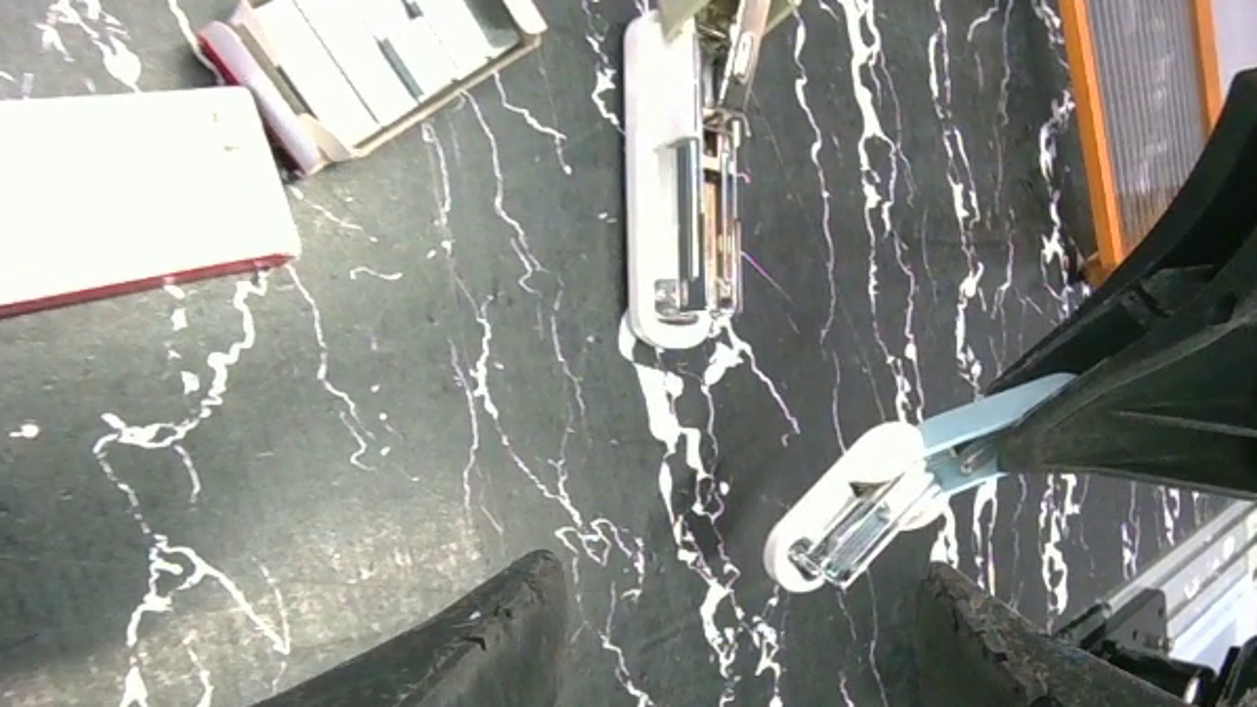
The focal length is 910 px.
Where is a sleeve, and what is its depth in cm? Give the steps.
Position in the image: (89, 200)
Edges: (71, 97), (98, 296)
Size in the image = sqrt((98 - 71)**2 + (296 - 97)**2) = 201 px
True size ~ 3.9 cm
Depth = focal length * true size / size in the image = 910 * 3.9 / 201 = 17.7 cm
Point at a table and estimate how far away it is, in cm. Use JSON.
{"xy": [403, 483], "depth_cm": 24.5}
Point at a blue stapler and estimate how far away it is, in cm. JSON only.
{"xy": [857, 521], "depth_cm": 29.0}
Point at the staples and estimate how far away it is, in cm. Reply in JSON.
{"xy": [378, 26], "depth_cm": 22.6}
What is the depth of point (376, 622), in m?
0.242
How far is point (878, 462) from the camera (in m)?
0.296
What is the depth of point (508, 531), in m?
0.268
